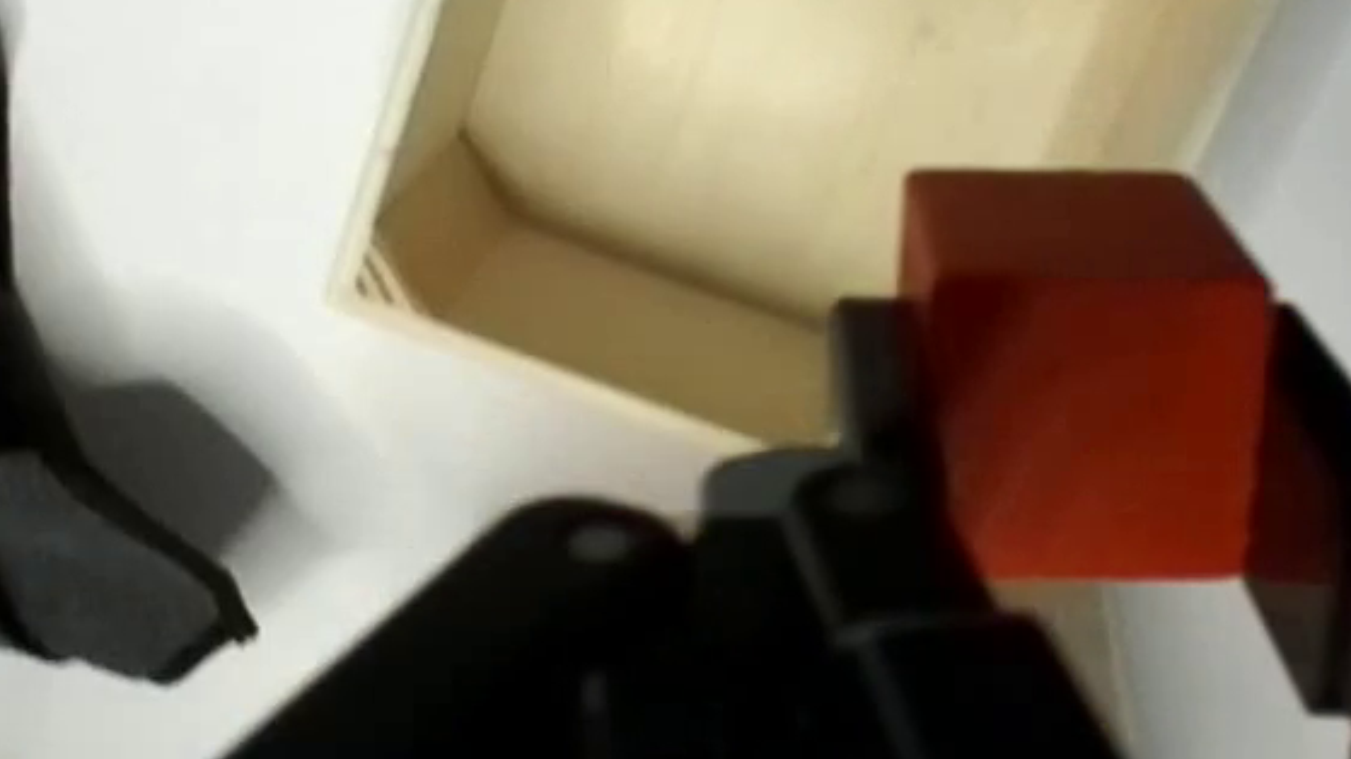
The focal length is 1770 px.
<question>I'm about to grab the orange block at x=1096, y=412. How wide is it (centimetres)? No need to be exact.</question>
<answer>Roughly 3 centimetres.</answer>
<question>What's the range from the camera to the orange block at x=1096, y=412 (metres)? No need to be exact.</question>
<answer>Roughly 0.16 metres.</answer>
